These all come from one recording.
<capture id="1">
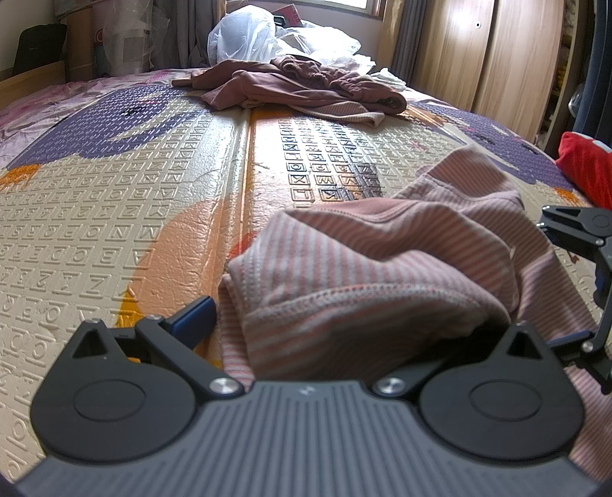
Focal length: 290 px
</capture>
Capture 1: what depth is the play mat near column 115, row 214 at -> 0.189 meters
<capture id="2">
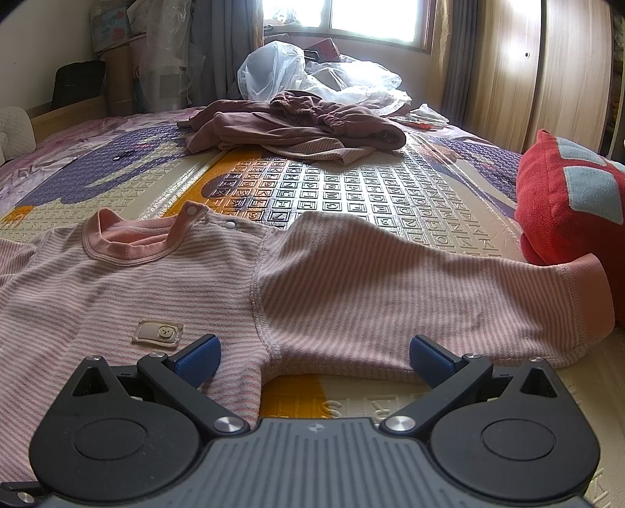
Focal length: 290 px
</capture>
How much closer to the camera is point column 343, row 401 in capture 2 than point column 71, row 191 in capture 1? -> 0.071 meters
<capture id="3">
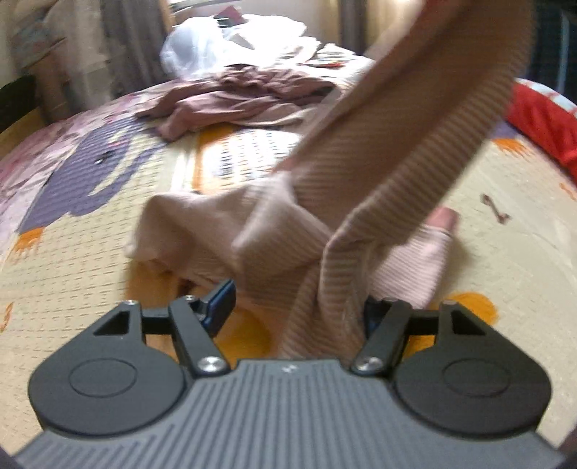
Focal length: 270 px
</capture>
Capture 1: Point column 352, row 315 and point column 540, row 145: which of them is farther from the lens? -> point column 540, row 145
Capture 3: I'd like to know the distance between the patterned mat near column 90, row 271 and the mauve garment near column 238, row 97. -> 0.422 meters
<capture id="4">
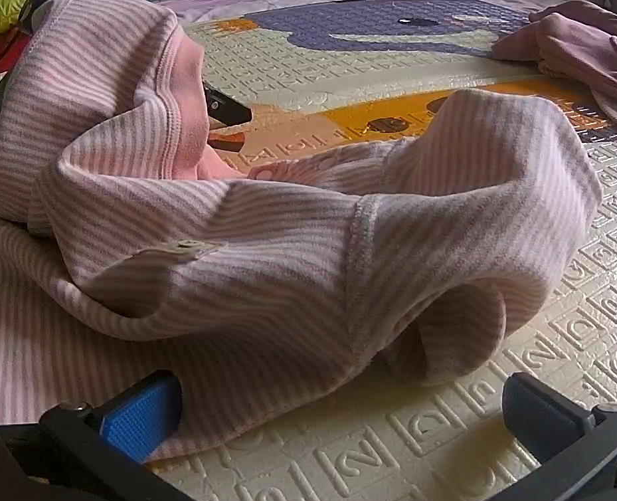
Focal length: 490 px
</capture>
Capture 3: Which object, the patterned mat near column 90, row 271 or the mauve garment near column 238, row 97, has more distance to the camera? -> the mauve garment
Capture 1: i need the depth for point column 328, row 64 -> 1.067 meters
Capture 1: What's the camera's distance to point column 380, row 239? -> 0.118 meters
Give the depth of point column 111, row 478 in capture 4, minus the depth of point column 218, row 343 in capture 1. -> -0.054 meters
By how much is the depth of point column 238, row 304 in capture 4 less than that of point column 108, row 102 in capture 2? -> 1.097 meters
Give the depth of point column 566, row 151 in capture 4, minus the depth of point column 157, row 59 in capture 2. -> -0.926 meters
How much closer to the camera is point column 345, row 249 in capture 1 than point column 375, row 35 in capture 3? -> 1.334 meters
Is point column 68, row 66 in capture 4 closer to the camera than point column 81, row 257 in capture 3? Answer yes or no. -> yes
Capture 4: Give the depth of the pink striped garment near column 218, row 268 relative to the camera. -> 0.142 meters
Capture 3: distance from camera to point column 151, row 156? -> 0.424 meters
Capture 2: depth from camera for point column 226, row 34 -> 1.186 meters
